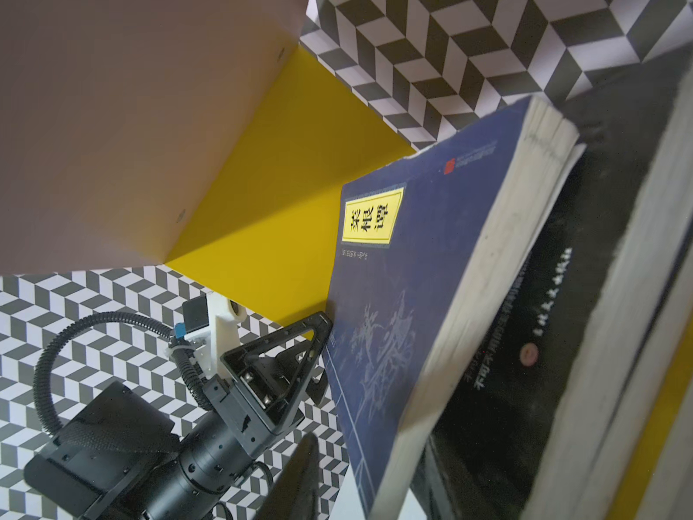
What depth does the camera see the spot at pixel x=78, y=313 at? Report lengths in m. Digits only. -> 0.444
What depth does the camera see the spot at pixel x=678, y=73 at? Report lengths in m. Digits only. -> 0.077
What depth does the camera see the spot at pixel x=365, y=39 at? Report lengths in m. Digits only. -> 0.261
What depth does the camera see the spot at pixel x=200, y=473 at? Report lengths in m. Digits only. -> 0.215
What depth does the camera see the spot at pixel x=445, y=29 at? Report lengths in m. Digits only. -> 0.231
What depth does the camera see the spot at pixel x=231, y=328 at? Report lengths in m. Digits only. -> 0.260
